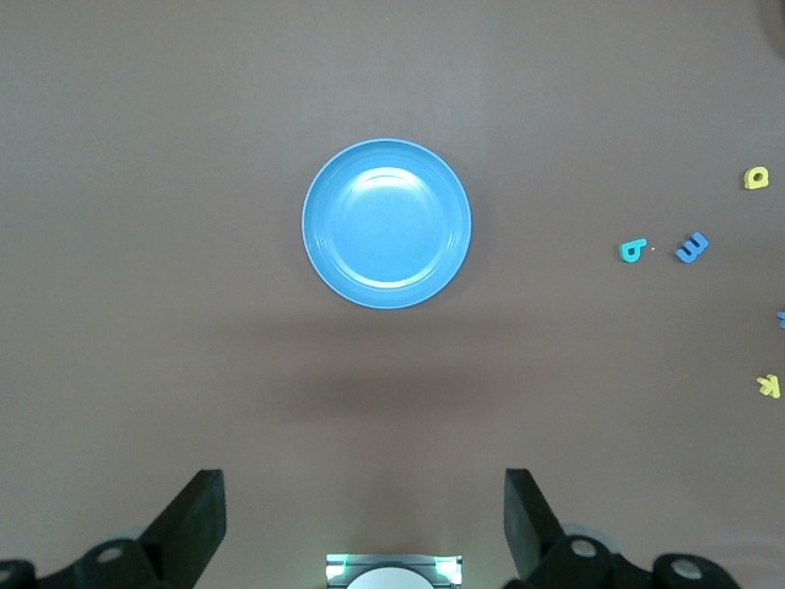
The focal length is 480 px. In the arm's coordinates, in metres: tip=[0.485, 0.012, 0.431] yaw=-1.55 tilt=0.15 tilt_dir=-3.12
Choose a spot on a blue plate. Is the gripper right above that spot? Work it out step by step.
Blue plate: at (385, 211)
Spot straight below the gripper: (387, 267)
Error right in the image ≈ -0.001 m
Error up in the image ≈ 0.067 m
Image right, in the arm's axes = (cos(yaw), sin(yaw)) = (cos(-1.55), sin(-1.55)) = (0.021, -1.000)
Image up, in the arm's axes = (-sin(yaw), cos(yaw)) = (1.000, 0.021)
Move = error right × image right + error up × image up = -0.001 × (0.021, -1.000) + 0.067 × (1.000, 0.021) = (0.067, 0.002) m
Goal = tip + move = (0.485, 0.012) + (0.067, 0.002) = (0.552, 0.014) m
Distance to move = √(0.067² + 0.002²) = 0.067 m
Lined up (within 0.02 m)? 0.067 ≥ 0.02, so no
